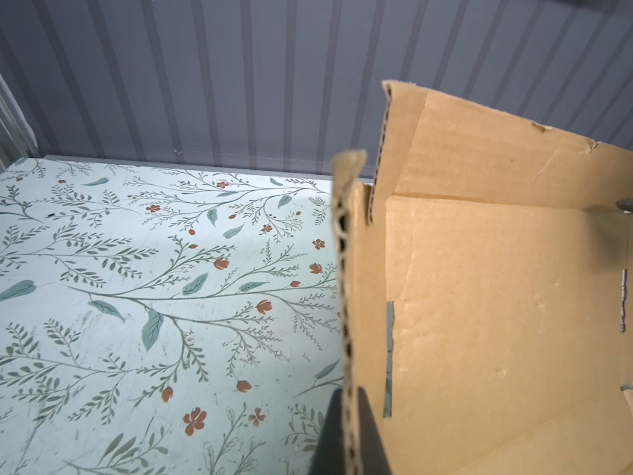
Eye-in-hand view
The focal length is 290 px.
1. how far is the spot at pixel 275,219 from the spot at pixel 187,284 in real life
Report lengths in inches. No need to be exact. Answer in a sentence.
The vector from the spot at pixel 187,284 to the spot at pixel 275,219 has a length of 5 in.
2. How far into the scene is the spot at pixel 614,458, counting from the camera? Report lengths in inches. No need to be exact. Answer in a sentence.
Relative to the camera, the spot at pixel 614,458 sits at a depth of 8 in.
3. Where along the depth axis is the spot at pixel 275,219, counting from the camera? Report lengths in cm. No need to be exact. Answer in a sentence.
The depth of the spot at pixel 275,219 is 40 cm.
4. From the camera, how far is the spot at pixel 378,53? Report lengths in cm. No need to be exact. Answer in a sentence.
Relative to the camera, the spot at pixel 378,53 sits at a depth of 41 cm.
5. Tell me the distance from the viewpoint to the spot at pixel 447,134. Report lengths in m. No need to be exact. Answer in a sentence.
Looking through the camera, the spot at pixel 447,134 is about 0.12 m away.
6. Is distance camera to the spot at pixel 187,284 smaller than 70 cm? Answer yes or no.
Yes.
